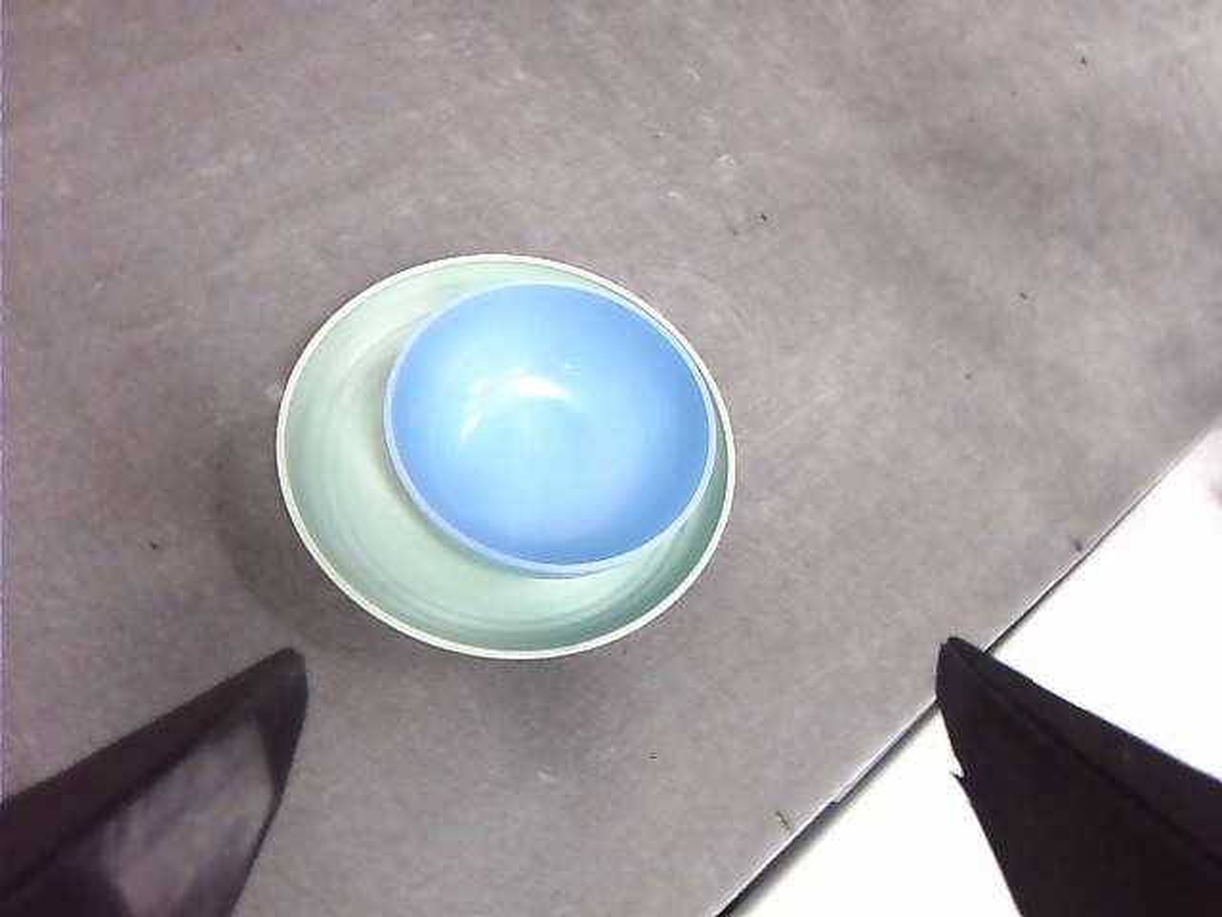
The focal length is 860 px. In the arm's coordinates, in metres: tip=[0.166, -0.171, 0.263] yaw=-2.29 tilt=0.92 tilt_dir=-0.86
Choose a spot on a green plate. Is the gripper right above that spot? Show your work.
Green plate: pixel (464, 602)
Going straight down, the gripper lands at: (516, 873)
Error right in the picture: about -0.029 m
Error up in the picture: about 0.094 m
Picture right, in the arm's axes = (cos(yaw), sin(yaw)) = (cos(-2.29), sin(-2.29)) = (-0.659, -0.752)
Picture up, in the arm's axes = (-sin(yaw), cos(yaw)) = (0.752, -0.659)
Move = error right * picture right + error up * picture up = -0.029 * (-0.659, -0.752) + 0.094 * (0.752, -0.659) = (0.090, -0.040) m
Goal = tip + move = (0.166, -0.171) + (0.090, -0.040) = (0.256, -0.211) m
Distance to move = sqrt(0.090^2 + (-0.040)^2) = 0.098 m
Lined up (within 0.02 m)? 0.098 >= 0.02, so no
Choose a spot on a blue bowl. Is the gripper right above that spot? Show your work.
Blue bowl: pixel (554, 428)
Going straight down, the gripper lands at: (516, 873)
Error right in the picture: about 0.005 m
Error up in the picture: about 0.186 m
Picture right, in the arm's axes = (cos(yaw), sin(yaw)) = (cos(-2.29), sin(-2.29)) = (-0.659, -0.752)
Picture up, in the arm's axes = (-sin(yaw), cos(yaw)) = (0.752, -0.659)
Move = error right * picture right + error up * picture up = 0.005 * (-0.659, -0.752) + 0.186 * (0.752, -0.659) = (0.137, -0.126) m
Goal = tip + move = (0.166, -0.171) + (0.137, -0.126) = (0.303, -0.297) m
Distance to move = sqrt(0.137^2 + (-0.126)^2) = 0.186 m
Lined up (within 0.02 m)? 0.186 >= 0.02, so no
